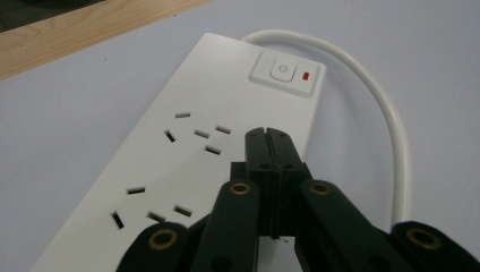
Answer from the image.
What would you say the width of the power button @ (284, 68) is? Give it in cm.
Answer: 1.3 cm.
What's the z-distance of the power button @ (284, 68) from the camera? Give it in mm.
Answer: 147 mm.
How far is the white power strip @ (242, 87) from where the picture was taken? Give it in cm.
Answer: 14.2 cm.
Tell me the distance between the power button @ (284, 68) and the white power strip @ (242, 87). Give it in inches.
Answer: 1.1 in.
